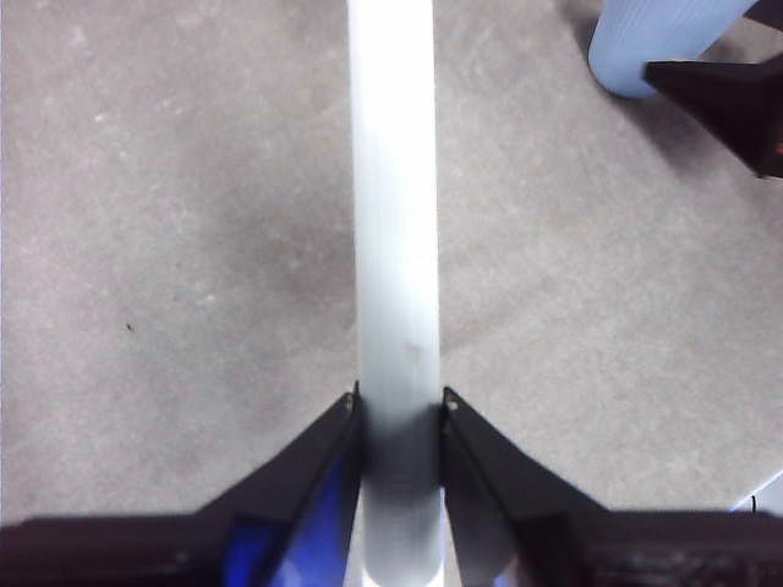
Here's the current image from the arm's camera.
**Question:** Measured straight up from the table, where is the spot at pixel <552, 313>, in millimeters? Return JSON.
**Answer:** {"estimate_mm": 0}

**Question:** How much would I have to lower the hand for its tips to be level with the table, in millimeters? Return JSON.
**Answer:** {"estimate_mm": 170}

